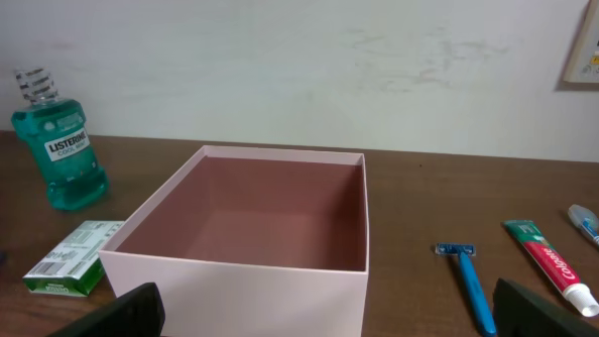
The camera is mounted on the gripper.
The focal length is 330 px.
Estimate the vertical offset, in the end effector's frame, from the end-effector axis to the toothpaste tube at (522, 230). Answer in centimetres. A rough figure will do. Down by 15 cm.
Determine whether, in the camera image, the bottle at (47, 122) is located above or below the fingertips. Above.
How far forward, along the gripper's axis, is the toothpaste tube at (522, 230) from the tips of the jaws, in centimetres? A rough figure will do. 26 cm.
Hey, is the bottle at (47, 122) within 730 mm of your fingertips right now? Yes.
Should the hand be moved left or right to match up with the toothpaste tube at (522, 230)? Right.
